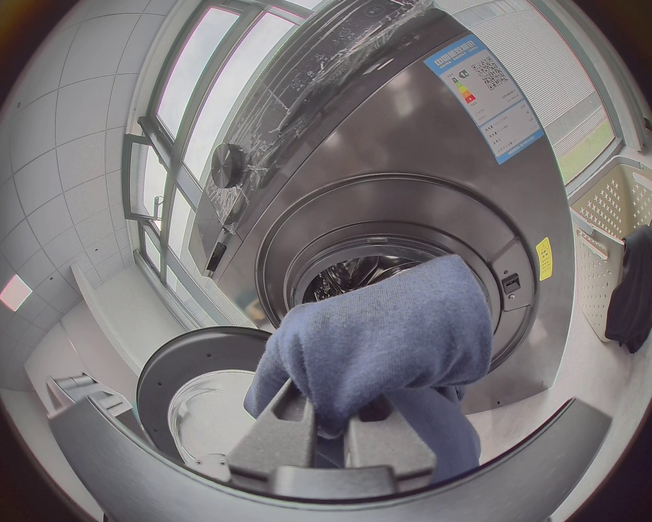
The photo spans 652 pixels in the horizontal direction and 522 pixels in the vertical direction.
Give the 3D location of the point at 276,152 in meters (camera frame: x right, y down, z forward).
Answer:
(-0.053, -0.116, 0.167)

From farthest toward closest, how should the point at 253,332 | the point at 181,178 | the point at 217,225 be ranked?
1. the point at 181,178
2. the point at 253,332
3. the point at 217,225

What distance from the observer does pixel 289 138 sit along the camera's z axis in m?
0.155

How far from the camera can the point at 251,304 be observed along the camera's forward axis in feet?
1.195

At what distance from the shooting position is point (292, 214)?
21.1 centimetres

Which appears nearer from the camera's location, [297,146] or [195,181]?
[297,146]

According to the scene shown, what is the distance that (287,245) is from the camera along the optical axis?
245mm

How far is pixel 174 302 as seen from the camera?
2.852 metres

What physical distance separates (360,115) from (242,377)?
0.432 m

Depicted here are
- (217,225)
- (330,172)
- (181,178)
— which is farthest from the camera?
(181,178)

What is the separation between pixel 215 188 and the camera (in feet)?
0.763

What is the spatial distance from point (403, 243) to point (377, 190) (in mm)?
64

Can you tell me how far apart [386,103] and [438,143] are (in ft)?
0.186

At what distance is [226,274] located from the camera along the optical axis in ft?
1.110

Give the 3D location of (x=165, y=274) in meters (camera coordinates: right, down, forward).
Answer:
(-3.066, 0.269, 2.604)

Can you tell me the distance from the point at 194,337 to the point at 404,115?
44.6cm

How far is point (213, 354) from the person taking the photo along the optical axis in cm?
27.4

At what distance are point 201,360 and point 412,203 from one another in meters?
0.417

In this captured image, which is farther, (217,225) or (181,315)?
(181,315)

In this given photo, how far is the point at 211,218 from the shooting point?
26.1 cm

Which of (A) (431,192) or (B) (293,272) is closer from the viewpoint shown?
(A) (431,192)

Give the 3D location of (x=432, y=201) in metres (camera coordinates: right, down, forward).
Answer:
(0.101, -0.057, 0.149)

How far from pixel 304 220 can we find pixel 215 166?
145 millimetres
